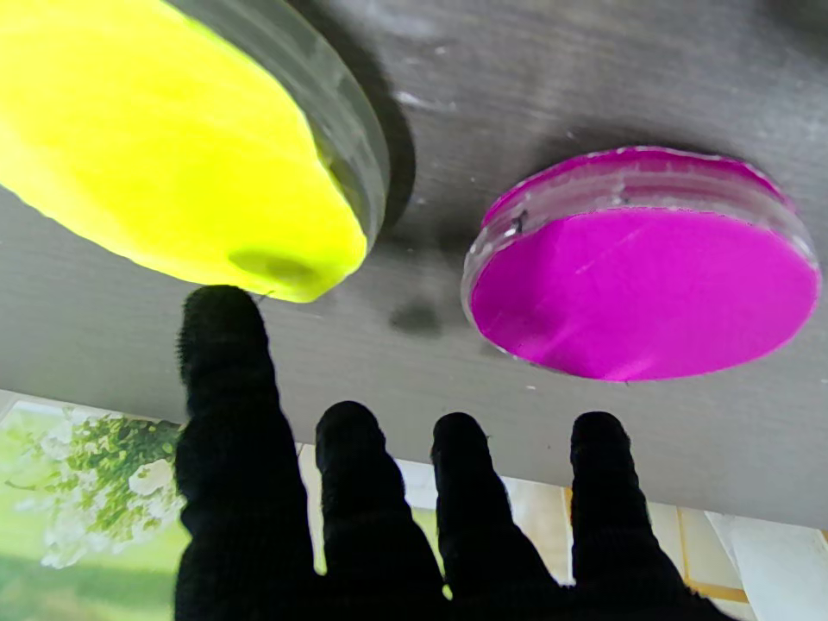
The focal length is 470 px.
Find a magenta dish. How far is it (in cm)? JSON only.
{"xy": [642, 285], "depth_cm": 11.3}
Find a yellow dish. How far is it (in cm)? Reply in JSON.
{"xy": [134, 146], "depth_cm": 8.9}
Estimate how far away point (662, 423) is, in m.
0.25
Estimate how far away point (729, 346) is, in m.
0.13
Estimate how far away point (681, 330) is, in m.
0.13
